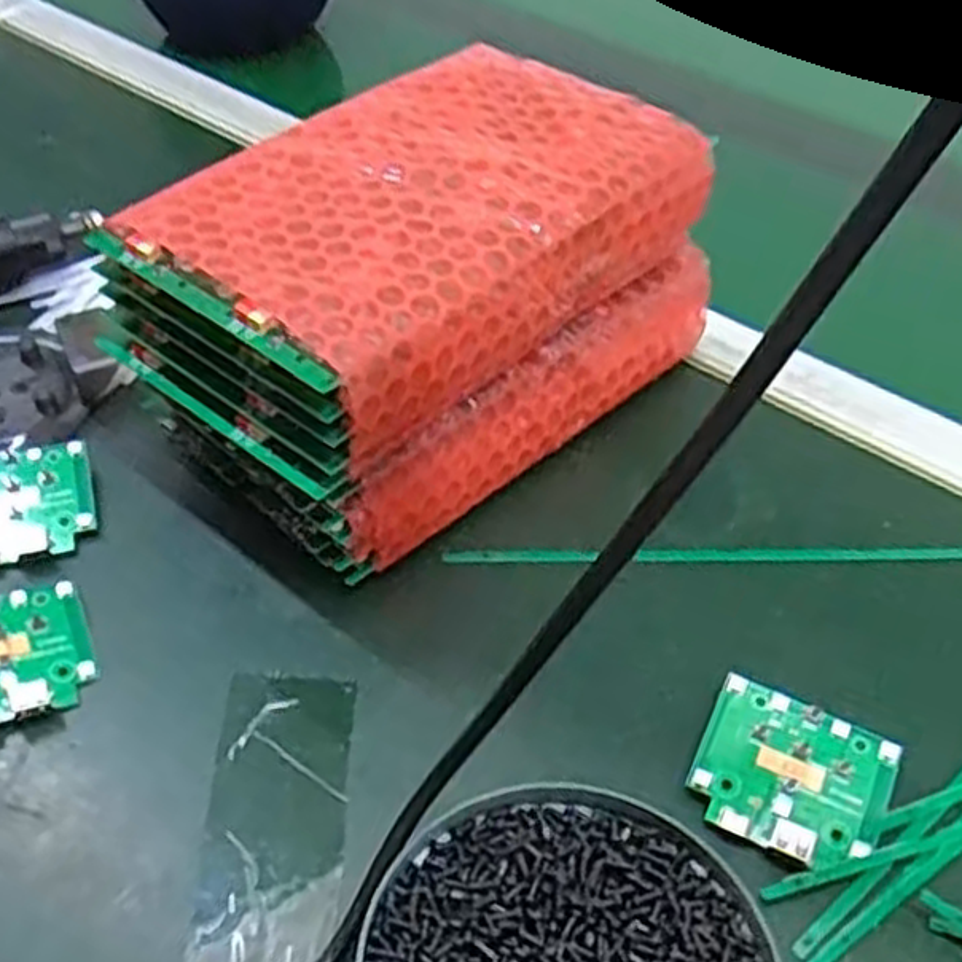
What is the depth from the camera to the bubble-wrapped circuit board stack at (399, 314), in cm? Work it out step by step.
Edge pixels: (192, 455), (677, 116)
Actual span across the line of sight ≈ 23.8 cm
Span in the image = √((677 − 192)² + (455 − 116)²) = 592 px
Focal length ≈ 1070 px
Depth = focal length × actual span ÷ span in the image = 1070 × 23.8 ÷ 592 = 43.0 cm
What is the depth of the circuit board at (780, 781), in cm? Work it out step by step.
Edge pixels: (701, 737), (885, 813)
Actual span across the line of sight ≈ 6.4 cm
Span in the image = √((885 − 701)² + (813 − 737)²) = 199 px
Depth = focal length × actual span ÷ span in the image = 1070 × 6.4 ÷ 199 = 34.4 cm
